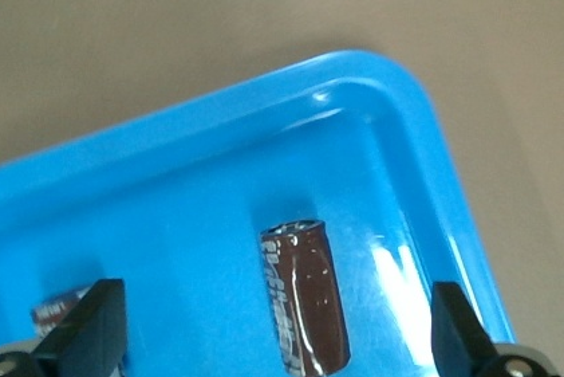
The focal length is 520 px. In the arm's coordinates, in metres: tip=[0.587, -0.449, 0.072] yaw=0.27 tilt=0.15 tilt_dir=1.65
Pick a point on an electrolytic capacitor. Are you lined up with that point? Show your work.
Electrolytic capacitor: at (308, 297)
Where the gripper would land: (283, 269)
Error right in the picture ≈ 0.010 m
Error up in the picture ≈ -0.012 m
Picture right, in the arm's axes = (cos(yaw), sin(yaw)) = (cos(0.27), sin(0.27)) = (0.964, 0.267)
Picture up, in the arm's axes = (-sin(yaw), cos(yaw)) = (-0.267, 0.964)
Move = error right × picture right + error up × picture up = 0.010 × (0.964, 0.267) + (-0.012) × (-0.267, 0.964) = (0.013, -0.009) m
New position = tip + move = (0.587, -0.449) + (0.013, -0.009) = (0.600, -0.458) m
Distance to move = √(0.013² + (-0.009)²) = 0.016 m
Lined up (within 0.02 m)? 0.016 < 0.02, so yes
